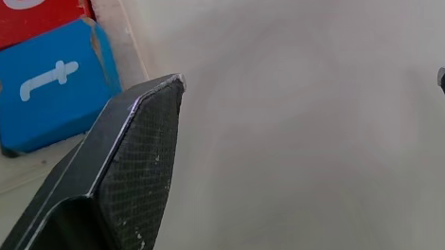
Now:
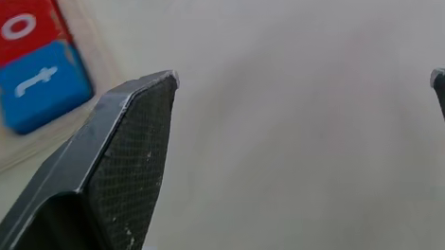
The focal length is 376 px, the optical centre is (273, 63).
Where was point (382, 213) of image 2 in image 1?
out of view
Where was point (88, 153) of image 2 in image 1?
on the gripper
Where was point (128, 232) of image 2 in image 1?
on the gripper
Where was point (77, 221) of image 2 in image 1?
on the gripper
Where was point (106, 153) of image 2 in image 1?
on the gripper
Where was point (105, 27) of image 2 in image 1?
[143, 11]
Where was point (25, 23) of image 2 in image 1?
out of view
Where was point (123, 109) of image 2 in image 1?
on the gripper
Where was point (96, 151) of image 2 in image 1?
on the gripper
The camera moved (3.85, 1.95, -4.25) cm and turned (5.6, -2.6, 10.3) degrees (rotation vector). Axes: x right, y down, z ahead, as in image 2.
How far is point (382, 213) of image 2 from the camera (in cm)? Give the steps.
Match in image 1: out of view, so can't triangulate
Depth ≈ 10.0 cm
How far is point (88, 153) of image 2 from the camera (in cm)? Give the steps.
Match in image 1: it moves with the camera, so can't triangulate
Depth ≈ 6.1 cm
